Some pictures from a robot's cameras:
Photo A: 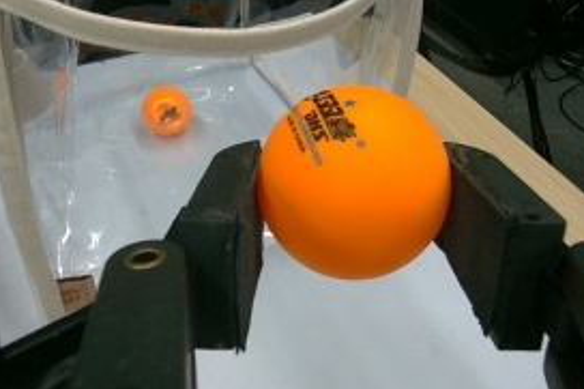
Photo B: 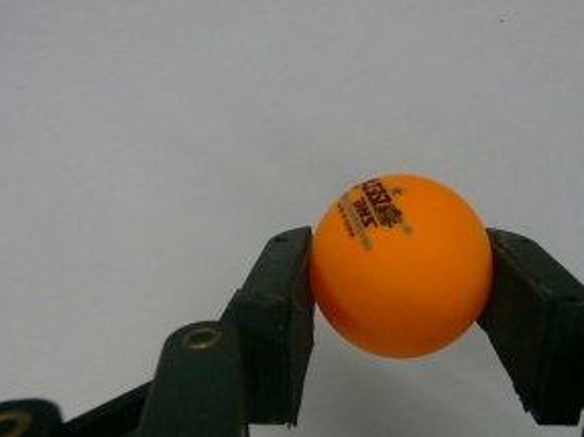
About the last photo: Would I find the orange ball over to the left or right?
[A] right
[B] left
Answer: A
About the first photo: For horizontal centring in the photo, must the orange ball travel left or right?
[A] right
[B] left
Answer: A
